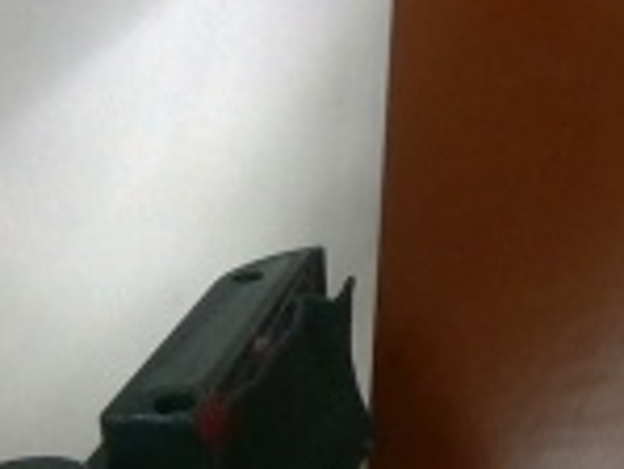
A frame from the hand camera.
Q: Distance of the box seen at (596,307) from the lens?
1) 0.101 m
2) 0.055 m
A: 1)
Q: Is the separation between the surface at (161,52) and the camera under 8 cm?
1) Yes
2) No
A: 2)
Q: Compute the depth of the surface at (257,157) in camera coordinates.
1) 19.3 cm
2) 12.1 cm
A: 1)
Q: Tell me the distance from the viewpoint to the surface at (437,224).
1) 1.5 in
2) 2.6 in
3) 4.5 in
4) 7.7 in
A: 3)
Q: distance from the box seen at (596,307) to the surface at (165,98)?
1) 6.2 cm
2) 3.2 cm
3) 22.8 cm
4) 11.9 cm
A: 4)
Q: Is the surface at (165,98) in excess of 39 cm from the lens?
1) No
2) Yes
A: 1)
